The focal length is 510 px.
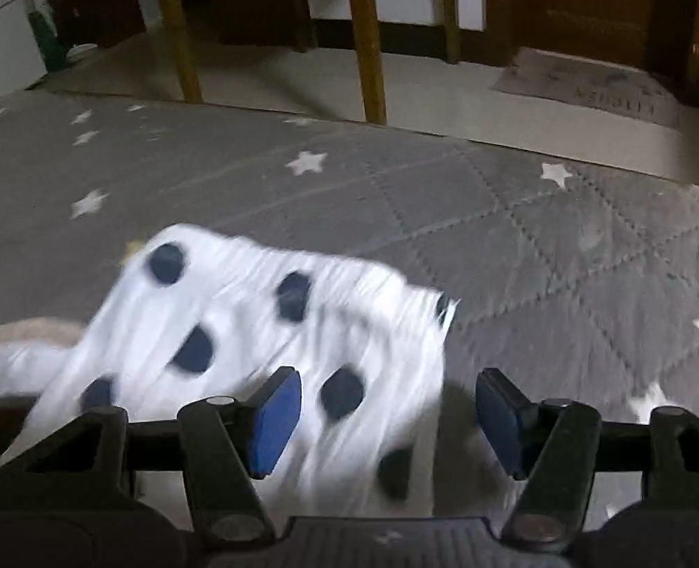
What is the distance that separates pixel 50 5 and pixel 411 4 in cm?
258.4

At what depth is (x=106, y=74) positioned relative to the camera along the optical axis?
8.058 ft

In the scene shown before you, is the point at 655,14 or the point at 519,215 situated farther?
the point at 655,14

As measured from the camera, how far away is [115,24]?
278.7 centimetres

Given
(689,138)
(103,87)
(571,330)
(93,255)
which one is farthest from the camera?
(103,87)

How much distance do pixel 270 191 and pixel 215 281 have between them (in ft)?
0.317

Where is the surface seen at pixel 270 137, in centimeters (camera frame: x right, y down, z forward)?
(-5.0, -9.1, 31.1)

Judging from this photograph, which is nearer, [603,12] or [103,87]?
[603,12]

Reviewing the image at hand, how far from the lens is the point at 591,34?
5.614ft

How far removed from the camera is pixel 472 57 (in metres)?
1.849

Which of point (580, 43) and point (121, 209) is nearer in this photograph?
point (121, 209)

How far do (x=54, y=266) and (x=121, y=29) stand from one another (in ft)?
10.977

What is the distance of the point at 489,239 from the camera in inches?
8.73

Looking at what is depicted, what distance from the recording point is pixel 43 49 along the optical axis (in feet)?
8.728

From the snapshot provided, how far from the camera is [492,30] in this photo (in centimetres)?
174.2

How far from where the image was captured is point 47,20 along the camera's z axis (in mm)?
2653

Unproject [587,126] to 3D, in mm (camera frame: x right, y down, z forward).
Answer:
(753, -500, 1456)

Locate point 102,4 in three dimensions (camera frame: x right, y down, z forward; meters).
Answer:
(-1.628, -1.760, 2.673)

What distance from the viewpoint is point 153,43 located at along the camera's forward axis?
2665 millimetres

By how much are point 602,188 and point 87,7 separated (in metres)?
3.544

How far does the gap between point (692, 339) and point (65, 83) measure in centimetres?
323.1

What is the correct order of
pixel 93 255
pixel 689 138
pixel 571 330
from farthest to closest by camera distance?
pixel 689 138 > pixel 93 255 > pixel 571 330

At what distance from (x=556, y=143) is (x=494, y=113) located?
0.258 m
